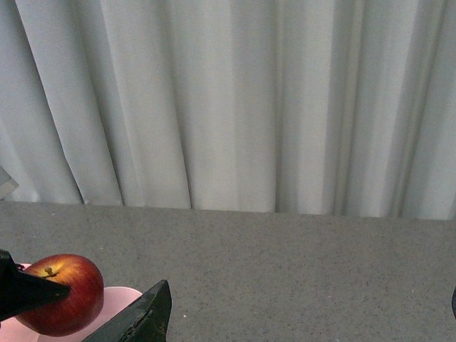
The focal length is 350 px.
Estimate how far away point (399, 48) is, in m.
0.552
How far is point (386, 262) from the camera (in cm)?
57.2
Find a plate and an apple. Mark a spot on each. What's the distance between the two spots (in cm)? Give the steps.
Plate: at (117, 297), depth ≈ 44.5 cm
Apple: at (67, 315), depth ≈ 32.0 cm
Offset in the image plane ≈ 1.8 cm
Depth offset = 44.5 − 32.0 = 12.5 cm
Straight-line distance = √(offset in the image plane² + depth offset²) = √(1.8² + 12.5²) = 12.6 cm
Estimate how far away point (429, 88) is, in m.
0.622
